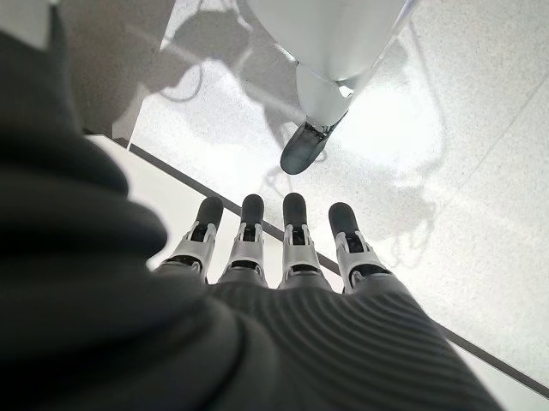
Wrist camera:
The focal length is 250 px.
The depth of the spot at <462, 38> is 16.4 inches.
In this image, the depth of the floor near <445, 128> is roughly 17.9 inches.
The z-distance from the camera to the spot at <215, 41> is 19.9 inches.
